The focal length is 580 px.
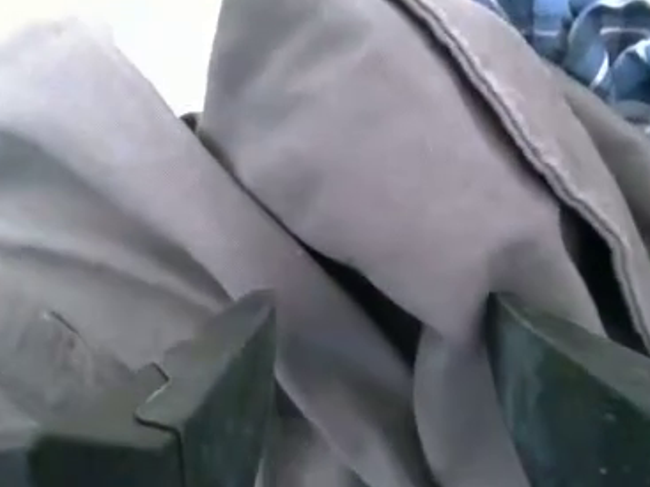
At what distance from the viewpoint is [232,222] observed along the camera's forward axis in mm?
123

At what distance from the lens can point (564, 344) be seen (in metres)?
0.079

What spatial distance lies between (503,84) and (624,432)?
6.6cm

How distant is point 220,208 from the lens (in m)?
0.124

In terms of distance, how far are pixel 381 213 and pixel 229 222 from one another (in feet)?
0.116

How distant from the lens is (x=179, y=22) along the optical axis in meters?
0.301

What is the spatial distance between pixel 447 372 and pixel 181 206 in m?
0.067

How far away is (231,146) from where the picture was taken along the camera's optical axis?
0.401 ft

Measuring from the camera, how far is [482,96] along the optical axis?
0.350 ft

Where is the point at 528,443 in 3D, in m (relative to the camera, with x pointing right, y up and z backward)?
(0.032, -0.031, -0.090)

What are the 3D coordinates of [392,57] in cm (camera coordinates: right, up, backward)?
(1.2, 3.4, -10.4)

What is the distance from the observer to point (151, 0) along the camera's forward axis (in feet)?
1.018

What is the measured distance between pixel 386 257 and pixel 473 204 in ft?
0.062

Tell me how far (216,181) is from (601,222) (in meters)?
0.080

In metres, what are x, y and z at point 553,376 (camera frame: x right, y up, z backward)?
(0.032, -0.019, -0.080)

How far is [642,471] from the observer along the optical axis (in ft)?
0.206

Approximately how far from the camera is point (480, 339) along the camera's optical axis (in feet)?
0.367

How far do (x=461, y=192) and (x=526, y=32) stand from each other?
4.20 inches
